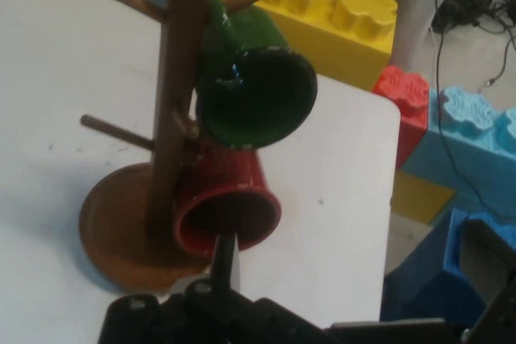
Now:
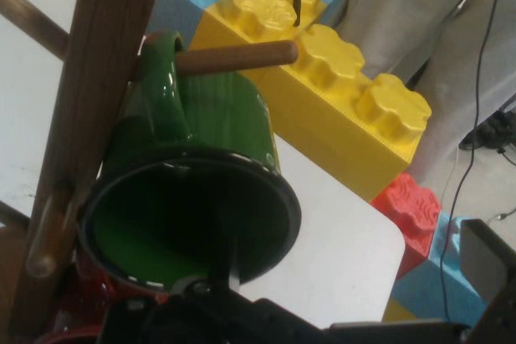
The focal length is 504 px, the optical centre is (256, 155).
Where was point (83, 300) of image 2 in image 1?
[198, 181]
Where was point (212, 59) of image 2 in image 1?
out of view
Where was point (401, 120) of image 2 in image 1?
[374, 19]
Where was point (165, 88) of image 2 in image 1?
[223, 23]
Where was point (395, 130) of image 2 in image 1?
[370, 30]
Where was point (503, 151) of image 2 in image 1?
[478, 24]
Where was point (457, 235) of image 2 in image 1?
[448, 103]
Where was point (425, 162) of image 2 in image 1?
[405, 51]
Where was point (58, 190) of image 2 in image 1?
[174, 105]
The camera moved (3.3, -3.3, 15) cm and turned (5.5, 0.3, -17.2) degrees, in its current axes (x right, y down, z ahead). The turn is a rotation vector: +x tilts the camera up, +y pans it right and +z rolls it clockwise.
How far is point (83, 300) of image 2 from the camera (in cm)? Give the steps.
In image 1: (198, 181)
Lens distortion: small
Corrected for the turn = (198, 181) rotated by (-5.5, -0.3, 17.2) degrees = (183, 210)
Shift in x = 183 − 83 = 100 px
Pixels from centre = 183 − 256 = -73 px
Depth = (focal length × move right − pixels from centre × move ahead) / shift = (504 × 3.3 − (-73) × 15) / 100 = (1663.2 − (-1095)) / 100 = 2758.2 / 100 = 27.6 cm
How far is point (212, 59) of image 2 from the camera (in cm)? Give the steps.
In image 1: out of view, so can't triangulate
Depth ≈ 18.6 cm
